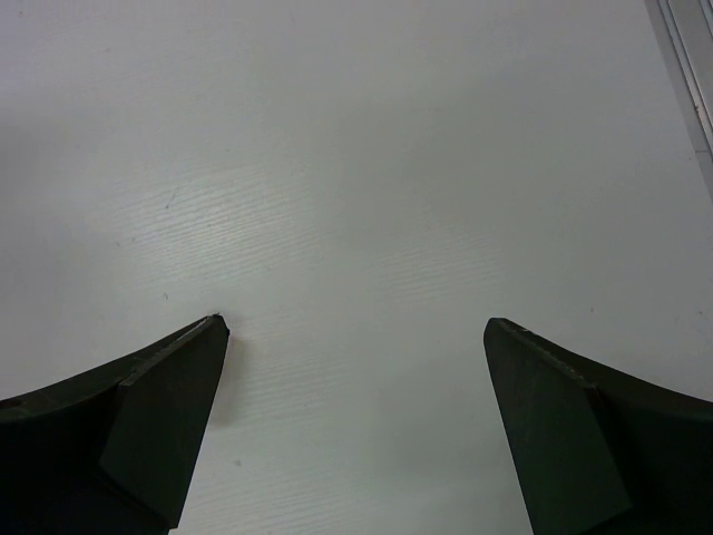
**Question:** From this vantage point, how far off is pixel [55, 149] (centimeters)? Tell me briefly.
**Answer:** Measured from the camera, pixel [55, 149] is 34.2 centimeters away.

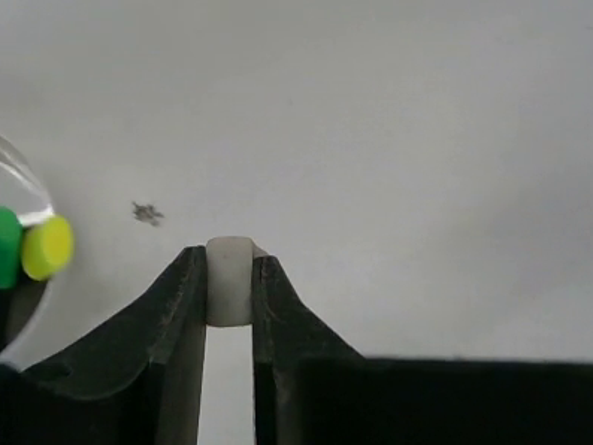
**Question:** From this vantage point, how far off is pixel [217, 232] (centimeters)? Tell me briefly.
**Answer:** Measured from the camera, pixel [217, 232] is 41.3 centimeters away.

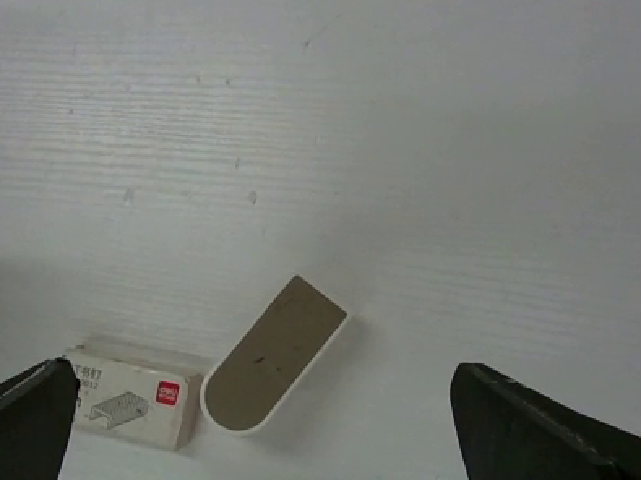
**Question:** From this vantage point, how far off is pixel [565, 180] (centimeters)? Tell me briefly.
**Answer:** Measured from the camera, pixel [565, 180] is 25.7 centimeters away.

